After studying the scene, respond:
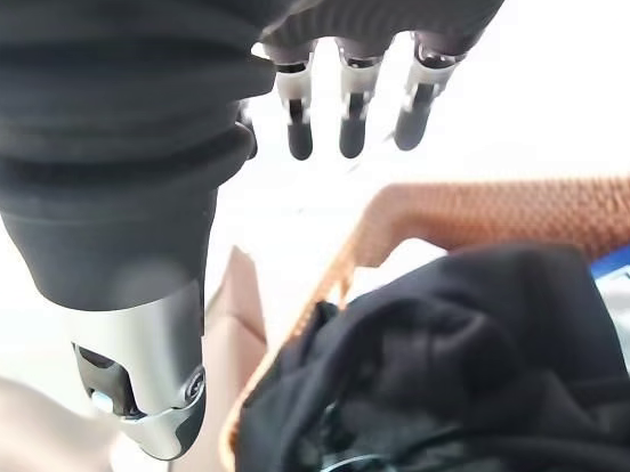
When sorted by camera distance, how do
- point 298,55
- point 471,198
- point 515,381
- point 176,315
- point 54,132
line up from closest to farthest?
point 54,132, point 176,315, point 298,55, point 515,381, point 471,198

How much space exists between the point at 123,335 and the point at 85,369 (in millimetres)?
16

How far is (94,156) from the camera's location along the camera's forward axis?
2.14 inches

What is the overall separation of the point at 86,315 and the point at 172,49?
0.056 metres

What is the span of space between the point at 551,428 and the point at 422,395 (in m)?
0.053

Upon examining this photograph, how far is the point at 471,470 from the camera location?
0.498 ft

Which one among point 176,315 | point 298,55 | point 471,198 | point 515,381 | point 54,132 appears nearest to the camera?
point 54,132

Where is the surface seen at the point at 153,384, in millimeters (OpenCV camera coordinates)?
(-39, 36, 86)

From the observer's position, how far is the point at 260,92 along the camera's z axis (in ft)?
0.225

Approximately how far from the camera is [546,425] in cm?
15.5

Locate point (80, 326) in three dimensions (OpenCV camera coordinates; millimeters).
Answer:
(-50, 19, 75)

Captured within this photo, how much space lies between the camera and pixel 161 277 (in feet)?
0.239

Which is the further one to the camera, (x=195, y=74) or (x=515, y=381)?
(x=515, y=381)

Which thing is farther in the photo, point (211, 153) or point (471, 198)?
point (471, 198)

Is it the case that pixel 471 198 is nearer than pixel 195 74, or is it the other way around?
pixel 195 74

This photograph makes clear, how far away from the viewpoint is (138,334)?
78 millimetres

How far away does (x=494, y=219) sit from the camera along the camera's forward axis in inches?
12.41

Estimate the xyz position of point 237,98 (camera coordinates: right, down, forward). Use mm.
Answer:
(-14, -25, 64)

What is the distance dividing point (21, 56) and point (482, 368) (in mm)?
198

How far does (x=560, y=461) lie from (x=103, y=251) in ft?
0.595

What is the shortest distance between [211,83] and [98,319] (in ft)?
0.177

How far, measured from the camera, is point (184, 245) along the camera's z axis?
7.2 cm

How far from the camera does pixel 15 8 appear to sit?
39 mm
